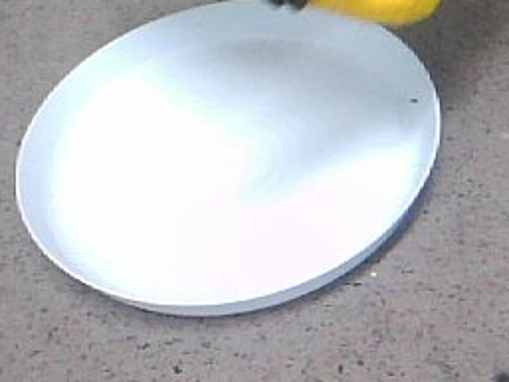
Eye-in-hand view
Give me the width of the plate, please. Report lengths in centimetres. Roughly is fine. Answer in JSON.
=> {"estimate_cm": 18}
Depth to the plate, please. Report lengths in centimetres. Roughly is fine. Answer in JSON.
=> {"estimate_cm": 43}
